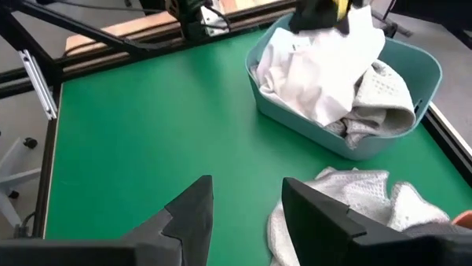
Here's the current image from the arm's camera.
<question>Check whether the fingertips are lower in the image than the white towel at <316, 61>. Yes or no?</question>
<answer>Yes</answer>
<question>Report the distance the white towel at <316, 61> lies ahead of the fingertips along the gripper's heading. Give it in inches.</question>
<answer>12.9 in</answer>
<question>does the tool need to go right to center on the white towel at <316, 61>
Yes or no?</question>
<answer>Yes</answer>
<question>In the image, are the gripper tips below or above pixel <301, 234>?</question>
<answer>Above</answer>
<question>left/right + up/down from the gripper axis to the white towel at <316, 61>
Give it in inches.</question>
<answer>5.3 in right, then 1.4 in up</answer>
